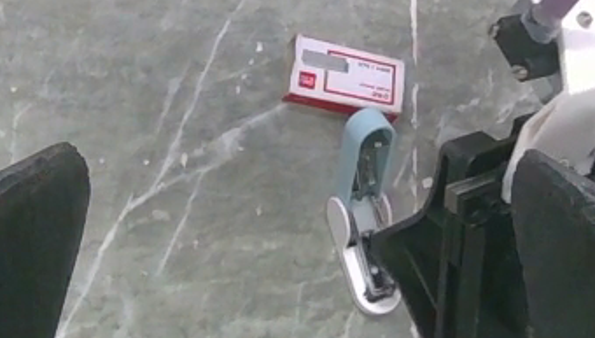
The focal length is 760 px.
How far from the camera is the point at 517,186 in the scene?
0.488ft

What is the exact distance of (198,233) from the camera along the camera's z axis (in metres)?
0.407

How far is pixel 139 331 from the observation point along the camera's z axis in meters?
0.386

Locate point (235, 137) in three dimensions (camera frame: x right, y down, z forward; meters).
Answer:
(-0.034, -0.018, 0.426)

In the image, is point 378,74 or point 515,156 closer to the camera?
point 515,156

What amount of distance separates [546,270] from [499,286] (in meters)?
0.162

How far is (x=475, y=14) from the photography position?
49.7 centimetres

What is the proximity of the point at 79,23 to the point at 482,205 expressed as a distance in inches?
10.10

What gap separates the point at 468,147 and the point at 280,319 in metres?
0.168

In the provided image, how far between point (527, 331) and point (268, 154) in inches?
7.25

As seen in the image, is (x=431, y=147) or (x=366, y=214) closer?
(x=366, y=214)

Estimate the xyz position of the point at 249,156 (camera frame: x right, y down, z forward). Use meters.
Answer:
(-0.026, -0.008, 0.426)

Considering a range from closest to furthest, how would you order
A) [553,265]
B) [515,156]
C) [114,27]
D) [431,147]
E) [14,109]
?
[553,265], [515,156], [14,109], [114,27], [431,147]

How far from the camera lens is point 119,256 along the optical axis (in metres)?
0.393

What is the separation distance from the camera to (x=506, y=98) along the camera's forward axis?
0.486 metres

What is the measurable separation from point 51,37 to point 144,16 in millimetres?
52

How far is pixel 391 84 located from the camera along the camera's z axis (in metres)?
0.444

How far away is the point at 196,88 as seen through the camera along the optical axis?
0.427 m

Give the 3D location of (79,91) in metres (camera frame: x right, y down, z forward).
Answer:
(-0.117, -0.042, 0.408)

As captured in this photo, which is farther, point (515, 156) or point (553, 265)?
point (515, 156)

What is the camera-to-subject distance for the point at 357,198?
0.412m

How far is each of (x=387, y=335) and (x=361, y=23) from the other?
18.7 centimetres

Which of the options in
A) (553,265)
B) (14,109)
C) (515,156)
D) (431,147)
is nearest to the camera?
(553,265)
